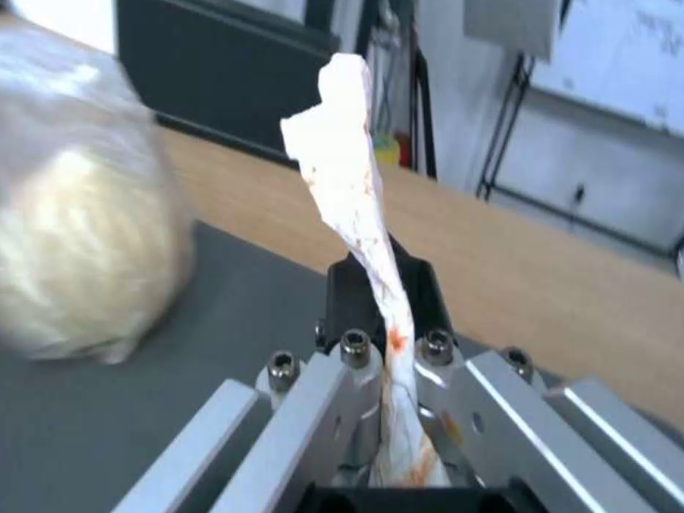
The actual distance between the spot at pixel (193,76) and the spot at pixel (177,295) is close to 10in.
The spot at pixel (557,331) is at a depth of 9in.
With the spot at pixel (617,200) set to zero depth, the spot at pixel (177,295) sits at -93in.
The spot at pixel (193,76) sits 13in from the camera.
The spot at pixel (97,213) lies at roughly 5in from the camera.
